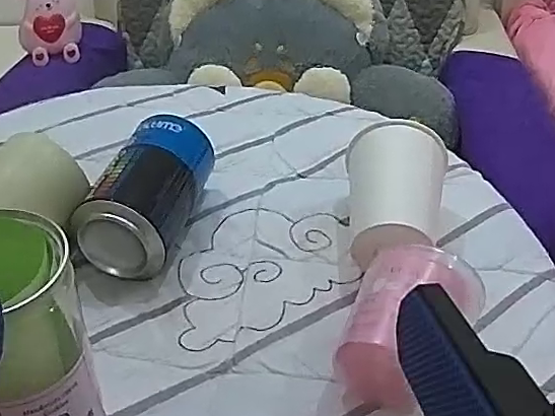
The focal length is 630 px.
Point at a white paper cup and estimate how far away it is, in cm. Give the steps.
Pixel: (397, 160)
Opposite edges: (349, 196), (442, 191)
Apparent size = √((442 − 349)² + (196 − 191)²) = 93 px
Real size ≈ 5.8 cm
Distance = focal length × real size ÷ apparent size = 630 × 5.8 ÷ 93 = 39.3 cm
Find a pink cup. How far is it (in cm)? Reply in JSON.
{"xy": [368, 353], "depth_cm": 26.8}
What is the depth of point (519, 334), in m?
0.309
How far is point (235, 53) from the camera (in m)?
1.019
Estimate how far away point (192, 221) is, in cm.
43.2
